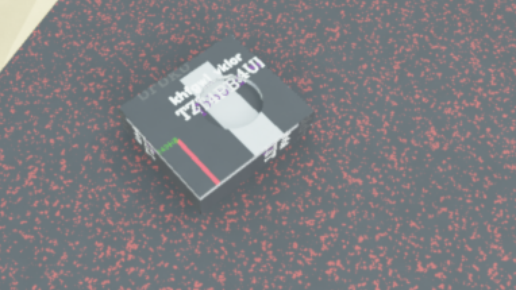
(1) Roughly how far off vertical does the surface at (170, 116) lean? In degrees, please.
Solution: 90
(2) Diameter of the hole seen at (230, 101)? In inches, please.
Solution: 1.2
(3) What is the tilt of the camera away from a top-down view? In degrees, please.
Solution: 30
